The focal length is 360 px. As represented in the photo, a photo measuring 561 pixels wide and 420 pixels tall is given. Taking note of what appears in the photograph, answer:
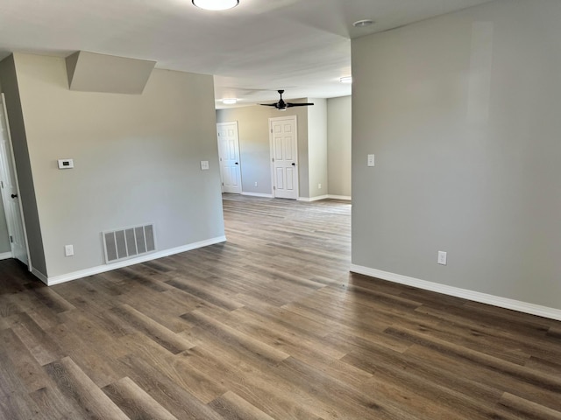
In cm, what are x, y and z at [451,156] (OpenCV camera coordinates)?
(149, -47, 313)

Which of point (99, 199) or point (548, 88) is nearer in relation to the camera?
point (548, 88)

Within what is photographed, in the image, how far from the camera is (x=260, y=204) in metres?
8.77

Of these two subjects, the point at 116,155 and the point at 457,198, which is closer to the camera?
the point at 457,198

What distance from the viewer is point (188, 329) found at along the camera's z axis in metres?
2.88

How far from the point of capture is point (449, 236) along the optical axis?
324 cm

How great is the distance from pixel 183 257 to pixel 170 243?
0.32 meters

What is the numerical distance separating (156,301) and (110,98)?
2.46 metres

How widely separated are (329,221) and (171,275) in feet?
10.7

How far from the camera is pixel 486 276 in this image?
308 centimetres

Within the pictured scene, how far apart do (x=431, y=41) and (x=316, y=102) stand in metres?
5.77

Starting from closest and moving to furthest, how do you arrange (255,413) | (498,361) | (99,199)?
1. (255,413)
2. (498,361)
3. (99,199)

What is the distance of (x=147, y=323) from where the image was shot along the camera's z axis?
301cm

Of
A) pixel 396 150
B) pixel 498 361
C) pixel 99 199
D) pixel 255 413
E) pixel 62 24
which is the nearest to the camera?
pixel 255 413

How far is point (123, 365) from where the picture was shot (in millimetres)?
2424

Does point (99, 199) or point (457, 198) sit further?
point (99, 199)

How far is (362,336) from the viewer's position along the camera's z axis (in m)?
2.66

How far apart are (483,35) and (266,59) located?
224 centimetres

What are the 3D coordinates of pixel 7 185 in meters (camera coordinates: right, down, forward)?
(-3.51, -0.32, 4.62)

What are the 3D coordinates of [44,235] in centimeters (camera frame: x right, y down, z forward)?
(-255, 28, 388)

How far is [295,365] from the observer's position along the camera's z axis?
2.34 m

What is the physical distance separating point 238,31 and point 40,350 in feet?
9.77

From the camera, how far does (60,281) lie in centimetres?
402
